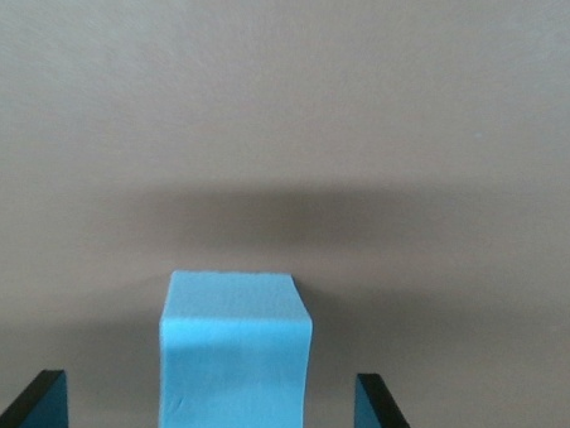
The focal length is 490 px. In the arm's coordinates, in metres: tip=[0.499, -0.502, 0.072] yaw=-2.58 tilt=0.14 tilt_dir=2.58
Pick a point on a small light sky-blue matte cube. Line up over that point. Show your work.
Small light sky-blue matte cube: pixel (235, 330)
Where the gripper would land: (212, 347)
Error right in the picture ≈ 0.009 m
Error up in the picture ≈ 0.006 m
Picture right, in the arm's axes = (cos(yaw), sin(yaw)) = (cos(-2.58), sin(-2.58)) = (-0.846, -0.533)
Picture up, in the arm's axes = (-sin(yaw), cos(yaw)) = (0.533, -0.846)
Move = error right × picture right + error up × picture up = 0.009 × (-0.846, -0.533) + 0.006 × (0.533, -0.846) = (-0.004, -0.010) m
Goal = tip + move = (0.499, -0.502) + (-0.004, -0.010) = (0.495, -0.512) m
Length of the move = √((-0.004)² + (-0.010)²) = 0.011 m
Lined up already (within 0.02 m)? 0.011 < 0.02, so yes
